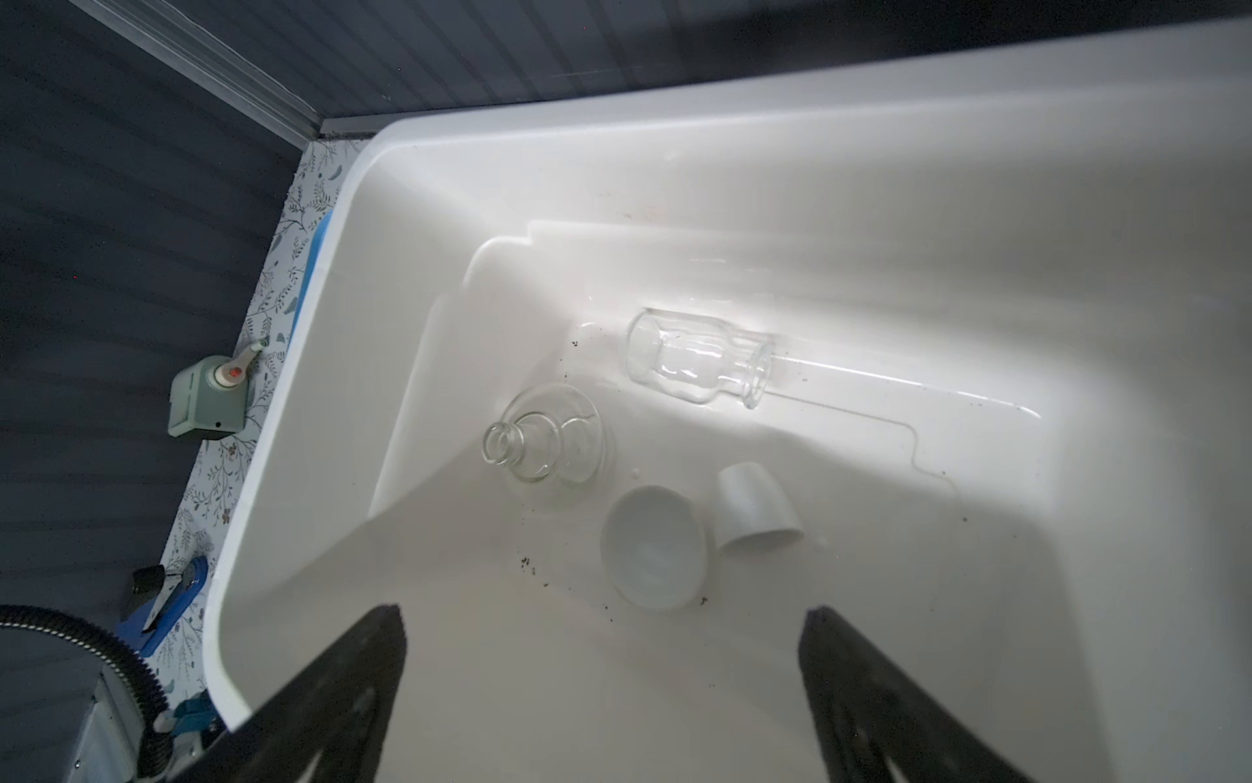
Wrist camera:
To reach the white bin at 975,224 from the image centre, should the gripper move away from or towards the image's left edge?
away from
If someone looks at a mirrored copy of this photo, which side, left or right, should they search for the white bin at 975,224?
left
